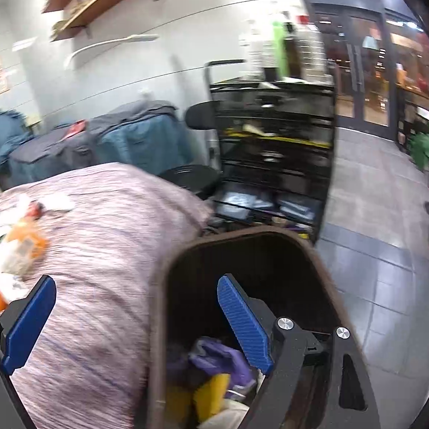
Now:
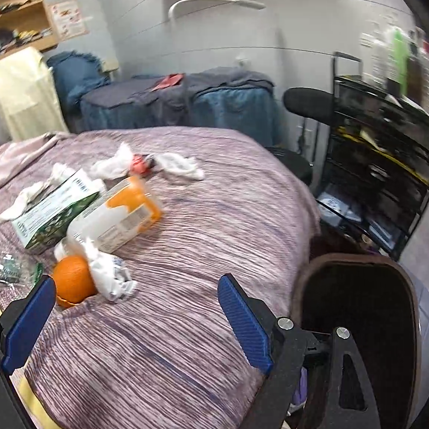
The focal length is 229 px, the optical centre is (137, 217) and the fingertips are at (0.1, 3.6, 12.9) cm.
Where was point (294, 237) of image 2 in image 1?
[145, 234]
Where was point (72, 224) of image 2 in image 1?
out of view
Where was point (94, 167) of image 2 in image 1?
[2, 217]
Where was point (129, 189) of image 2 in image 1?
[18, 227]
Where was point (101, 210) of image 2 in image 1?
[2, 246]
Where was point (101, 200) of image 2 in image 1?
[3, 239]
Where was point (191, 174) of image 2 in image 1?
[65, 207]
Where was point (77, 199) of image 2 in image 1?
out of view
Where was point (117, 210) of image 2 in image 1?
[11, 244]
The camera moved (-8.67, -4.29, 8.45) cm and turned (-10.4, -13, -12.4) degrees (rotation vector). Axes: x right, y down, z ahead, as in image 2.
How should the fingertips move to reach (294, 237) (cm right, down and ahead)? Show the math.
Match in image 1: (145, 234)
Lens distortion: too large to triangulate
Depth by eye ≈ 19.6 cm
Right of the camera ≈ 16.3 cm
Down from the camera ≈ 2.1 cm
From the fingertips = (right, down, depth) − fingertips = (16.3, 2.1, 19.6) − (0.1, 3.6, 12.9) = (16.2, -1.5, 6.7) cm
Between the fingers? no
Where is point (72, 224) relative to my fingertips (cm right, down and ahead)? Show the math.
Match in image 1: out of view, so can't triangulate
Depth by eye ≈ 26.5 cm
Right of the camera ≈ -7.8 cm
Down from the camera ≈ 0.9 cm
From the fingertips = (right, down, depth) − fingertips = (-7.8, 0.9, 26.5) − (0.1, 3.6, 12.9) = (-7.9, -2.7, 13.6) cm
Between the fingers? no
